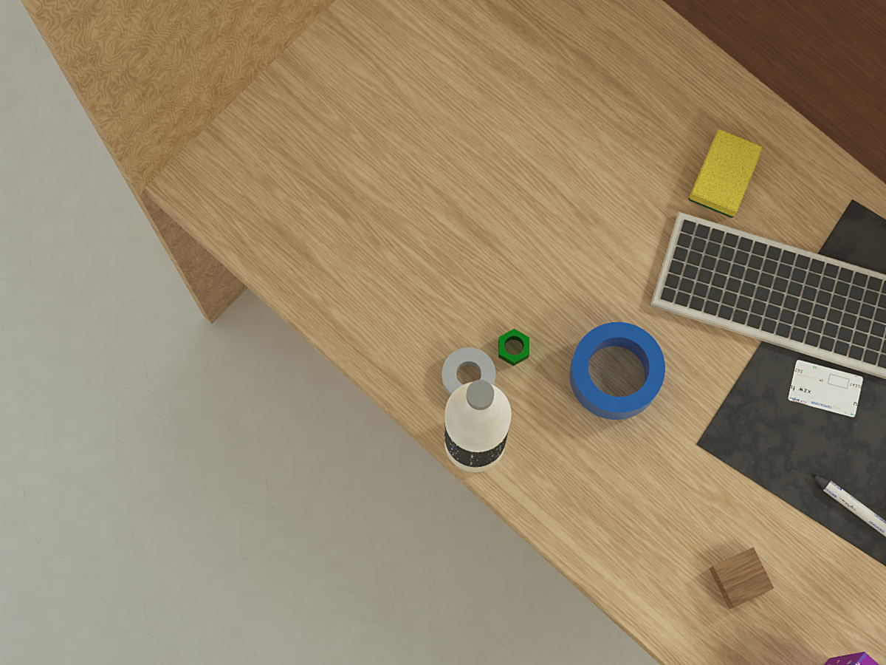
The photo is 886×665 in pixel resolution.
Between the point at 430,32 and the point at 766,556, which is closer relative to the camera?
the point at 766,556

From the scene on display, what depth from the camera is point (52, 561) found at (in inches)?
104.36

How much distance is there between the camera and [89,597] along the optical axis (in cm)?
263.7

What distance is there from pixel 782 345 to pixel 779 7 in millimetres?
694

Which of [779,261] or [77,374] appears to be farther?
[77,374]

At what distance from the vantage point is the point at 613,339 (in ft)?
6.554

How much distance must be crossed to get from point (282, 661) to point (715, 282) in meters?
1.034

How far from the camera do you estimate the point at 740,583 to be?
1.929 metres

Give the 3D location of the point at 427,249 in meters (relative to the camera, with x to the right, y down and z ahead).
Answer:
(-0.021, -0.108, 2.064)

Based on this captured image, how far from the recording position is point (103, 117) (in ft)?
6.037

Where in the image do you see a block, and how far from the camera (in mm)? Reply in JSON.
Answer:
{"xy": [741, 578], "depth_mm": 1931}

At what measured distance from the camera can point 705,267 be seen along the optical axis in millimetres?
2040

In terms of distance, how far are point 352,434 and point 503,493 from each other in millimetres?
752

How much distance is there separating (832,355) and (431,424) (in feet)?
1.686

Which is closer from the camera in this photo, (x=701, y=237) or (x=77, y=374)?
(x=701, y=237)

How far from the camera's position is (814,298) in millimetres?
2029

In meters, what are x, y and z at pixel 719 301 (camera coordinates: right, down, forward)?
(0.352, -0.039, 2.029)

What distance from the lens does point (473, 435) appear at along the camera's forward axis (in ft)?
5.892
